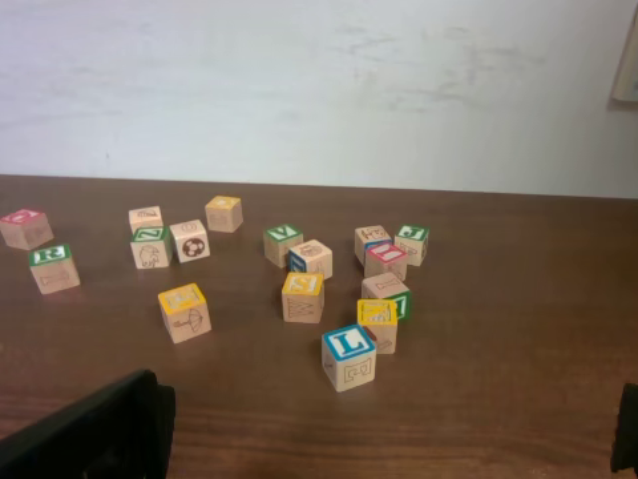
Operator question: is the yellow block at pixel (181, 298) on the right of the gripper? no
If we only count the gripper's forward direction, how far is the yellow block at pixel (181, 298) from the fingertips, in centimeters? 21.6 cm
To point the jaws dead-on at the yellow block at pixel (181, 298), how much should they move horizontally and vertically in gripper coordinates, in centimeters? left 15.3 cm, down 11.3 cm
